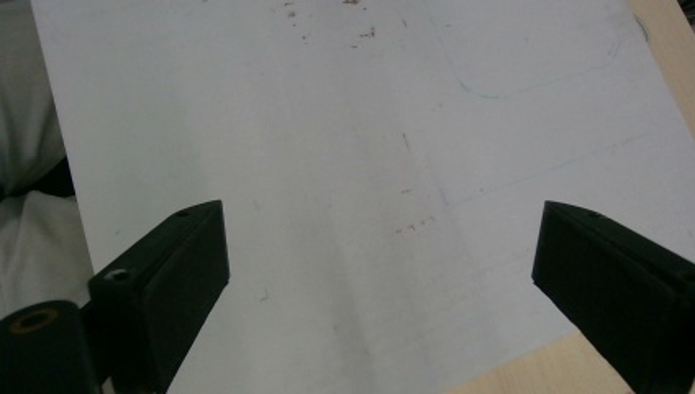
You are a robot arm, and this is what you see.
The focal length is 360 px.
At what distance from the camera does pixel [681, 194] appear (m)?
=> 0.308 m or so.
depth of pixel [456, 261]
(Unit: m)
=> That's 0.269 m.
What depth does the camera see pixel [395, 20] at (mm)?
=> That's 304 mm.
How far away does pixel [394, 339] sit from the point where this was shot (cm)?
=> It's roughly 25.1 cm from the lens.
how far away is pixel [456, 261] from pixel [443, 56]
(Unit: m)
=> That's roughly 0.172 m.
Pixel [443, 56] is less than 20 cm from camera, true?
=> No.
